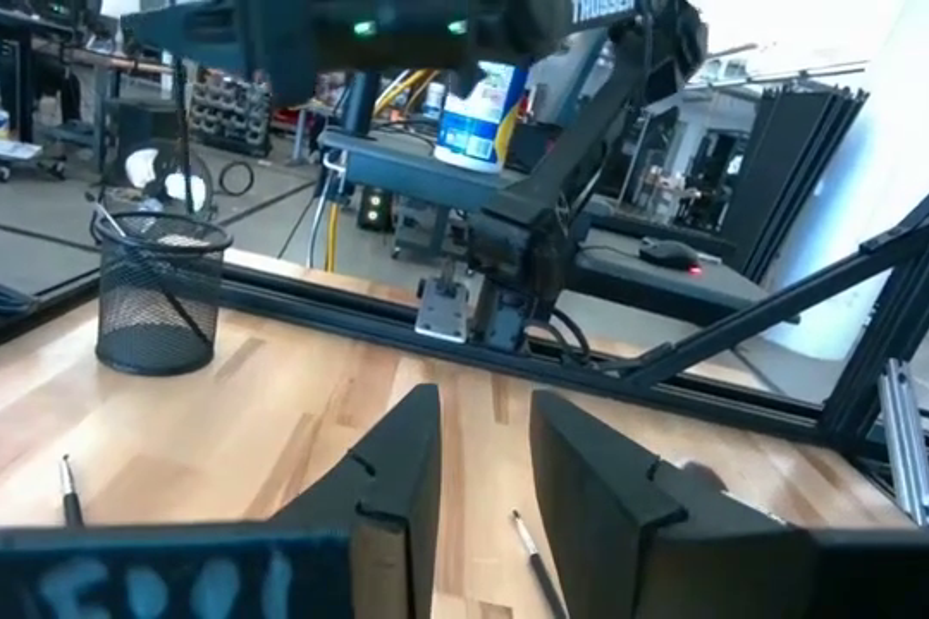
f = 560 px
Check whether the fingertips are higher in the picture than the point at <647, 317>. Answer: No.
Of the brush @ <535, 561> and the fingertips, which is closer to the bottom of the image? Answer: The brush @ <535, 561> is closer to the bottom edge than the fingertips.
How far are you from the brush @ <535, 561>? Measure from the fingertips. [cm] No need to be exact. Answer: Estimated at 24cm.
